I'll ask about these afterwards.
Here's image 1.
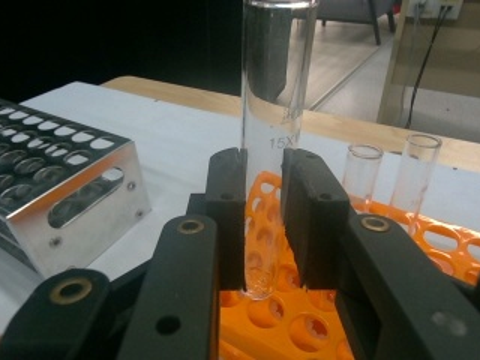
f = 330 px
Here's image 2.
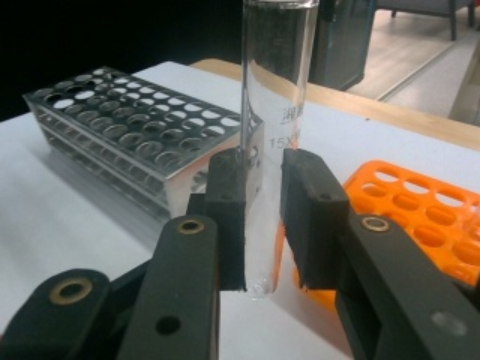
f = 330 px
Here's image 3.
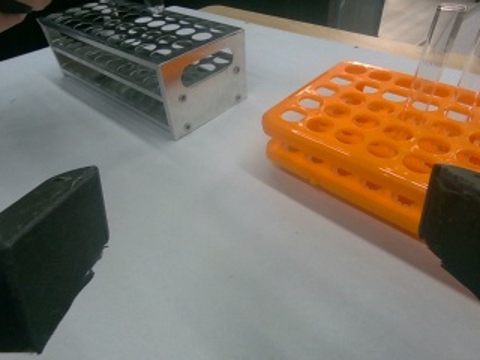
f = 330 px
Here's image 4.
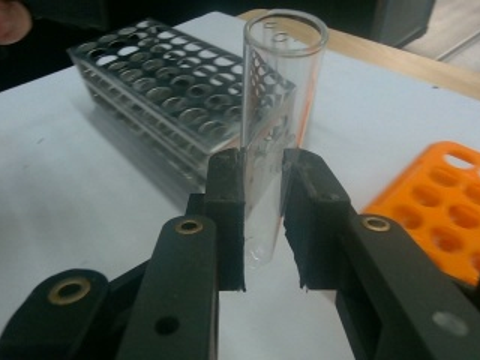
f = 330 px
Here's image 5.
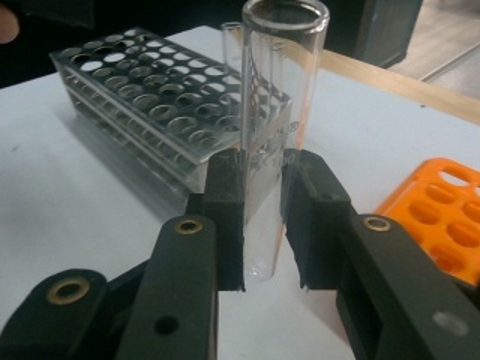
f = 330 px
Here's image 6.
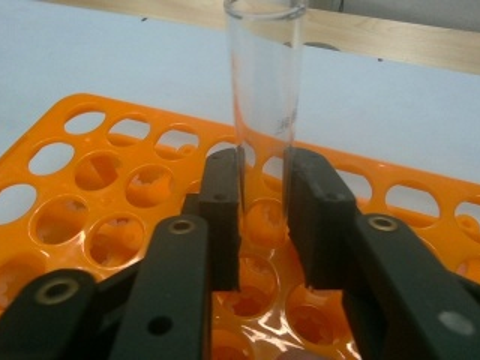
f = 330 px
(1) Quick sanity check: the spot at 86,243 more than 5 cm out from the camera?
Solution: Yep.
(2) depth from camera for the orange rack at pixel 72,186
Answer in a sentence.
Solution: The estimated depth of the orange rack at pixel 72,186 from the camera is 11.9 cm.
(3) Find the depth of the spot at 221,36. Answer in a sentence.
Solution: Relative to the camera, the spot at 221,36 sits at a depth of 26.8 cm.
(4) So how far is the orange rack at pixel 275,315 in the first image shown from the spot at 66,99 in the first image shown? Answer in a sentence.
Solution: Measured in 3D, the distance from the orange rack at pixel 275,315 in the first image shown to the spot at 66,99 in the first image shown is 50.2 cm.
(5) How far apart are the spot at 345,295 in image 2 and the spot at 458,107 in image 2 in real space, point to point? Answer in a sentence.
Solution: Measured in 3D, the distance from the spot at 345,295 in image 2 to the spot at 458,107 in image 2 is 163.3 cm.
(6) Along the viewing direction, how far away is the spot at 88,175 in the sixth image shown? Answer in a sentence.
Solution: Relative to the camera, the spot at 88,175 in the sixth image shown sits at a depth of 12.5 cm.
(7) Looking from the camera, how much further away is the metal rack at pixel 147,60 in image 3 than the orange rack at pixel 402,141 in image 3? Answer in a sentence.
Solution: Relative to the orange rack at pixel 402,141 in image 3, the metal rack at pixel 147,60 in image 3 is further back by 6.3 cm.
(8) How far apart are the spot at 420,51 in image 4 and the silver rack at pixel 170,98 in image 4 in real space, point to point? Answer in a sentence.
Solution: The actual distance between the spot at 420,51 in image 4 and the silver rack at pixel 170,98 in image 4 is close to 200.0 cm.
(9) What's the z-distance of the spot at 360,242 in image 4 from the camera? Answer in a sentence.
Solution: The spot at 360,242 in image 4 sits 6.8 cm from the camera.
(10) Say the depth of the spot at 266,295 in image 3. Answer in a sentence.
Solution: Looking through the camera, the spot at 266,295 in image 3 is about 18.6 cm away.
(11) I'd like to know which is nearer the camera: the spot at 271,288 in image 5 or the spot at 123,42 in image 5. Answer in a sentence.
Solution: Comparing the spot at 271,288 in image 5 and the spot at 123,42 in image 5, the smaller distance from the camera belongs to the spot at 271,288 in image 5.
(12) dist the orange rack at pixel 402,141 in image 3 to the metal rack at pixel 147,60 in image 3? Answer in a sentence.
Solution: The vector from the orange rack at pixel 402,141 in image 3 to the metal rack at pixel 147,60 in image 3 has a length of 20.2 cm.
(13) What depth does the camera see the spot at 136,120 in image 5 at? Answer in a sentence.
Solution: Measured from the camera, the spot at 136,120 in image 5 is 25.7 cm away.
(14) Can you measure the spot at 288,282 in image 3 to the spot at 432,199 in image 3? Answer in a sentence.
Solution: A string stretched from the spot at 288,282 in image 3 to the spot at 432,199 in image 3 would measure 12.7 cm.
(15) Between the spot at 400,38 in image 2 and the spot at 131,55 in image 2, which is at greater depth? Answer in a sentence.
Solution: Between the spot at 400,38 in image 2 and the spot at 131,55 in image 2, the one lying at greater depth is the spot at 400,38 in image 2.
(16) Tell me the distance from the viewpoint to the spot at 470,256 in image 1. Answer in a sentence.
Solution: Looking through the camera, the spot at 470,256 in image 1 is about 17.9 cm away.
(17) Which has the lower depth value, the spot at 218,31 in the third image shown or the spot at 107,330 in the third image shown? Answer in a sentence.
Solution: In the depth comparison of the spot at 218,31 in the third image shown and the spot at 107,330 in the third image shown, the closer one is the spot at 107,330 in the third image shown.
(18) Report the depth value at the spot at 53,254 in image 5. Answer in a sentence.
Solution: Looking through the camera, the spot at 53,254 in image 5 is about 23.5 cm away.
